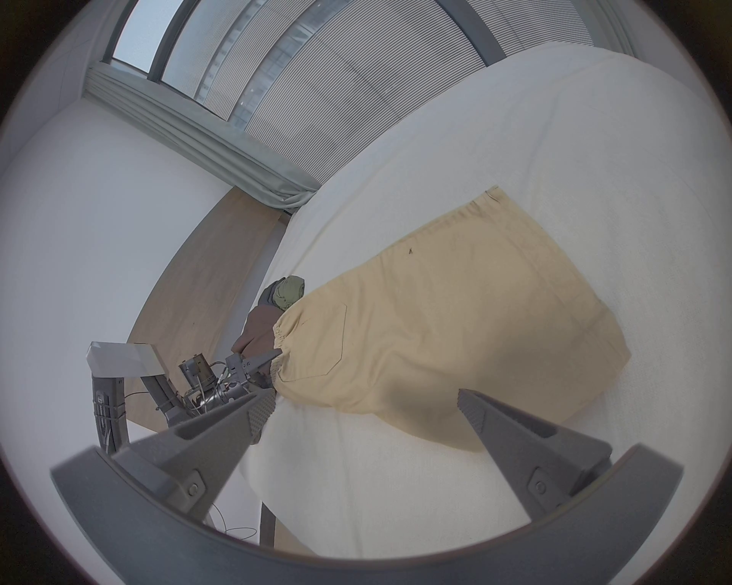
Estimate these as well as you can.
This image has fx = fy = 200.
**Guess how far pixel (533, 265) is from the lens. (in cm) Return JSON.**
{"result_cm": 15.5}

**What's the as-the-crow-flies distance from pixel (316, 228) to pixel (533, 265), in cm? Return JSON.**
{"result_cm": 69.5}

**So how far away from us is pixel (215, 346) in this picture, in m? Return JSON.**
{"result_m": 0.773}

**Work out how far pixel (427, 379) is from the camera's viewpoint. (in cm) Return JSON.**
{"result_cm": 17.8}

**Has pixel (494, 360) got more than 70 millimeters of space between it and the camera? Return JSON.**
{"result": true}

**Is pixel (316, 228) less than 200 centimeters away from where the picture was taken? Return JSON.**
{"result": true}

